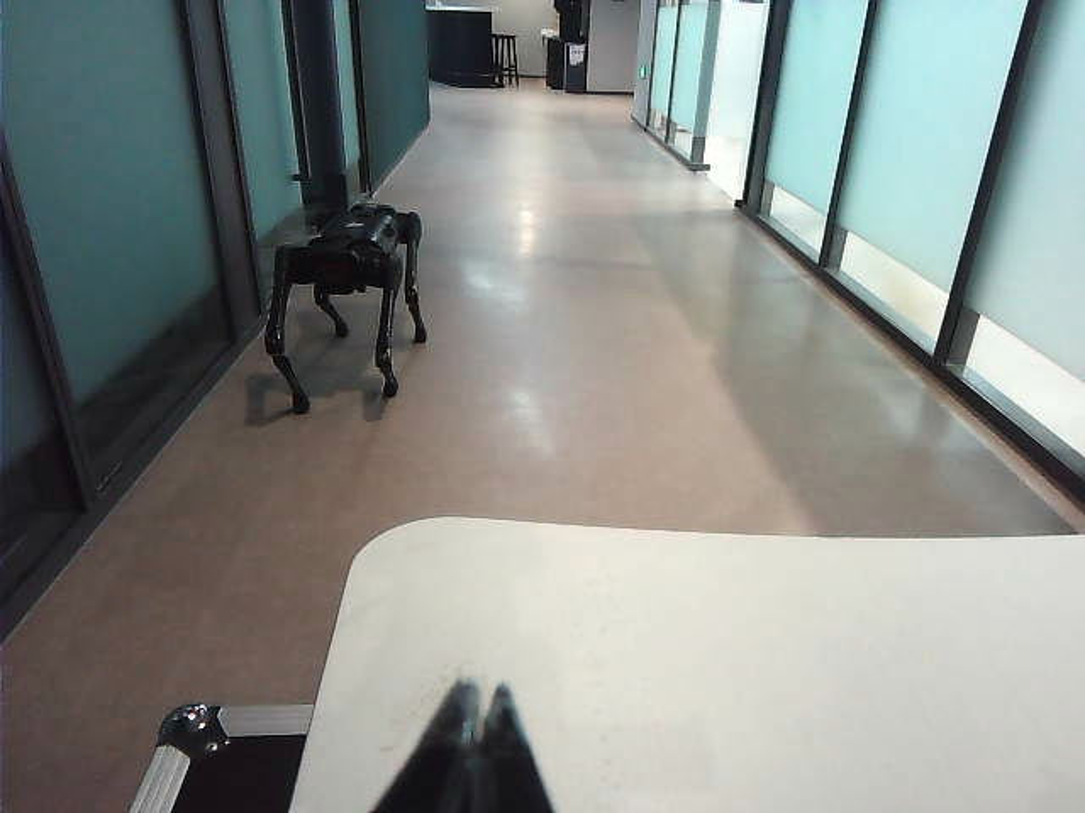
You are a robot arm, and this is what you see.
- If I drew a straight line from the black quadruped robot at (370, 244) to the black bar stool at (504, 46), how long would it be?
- about 6297mm
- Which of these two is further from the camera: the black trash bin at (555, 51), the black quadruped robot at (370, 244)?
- the black trash bin
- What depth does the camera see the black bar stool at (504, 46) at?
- about 7585mm
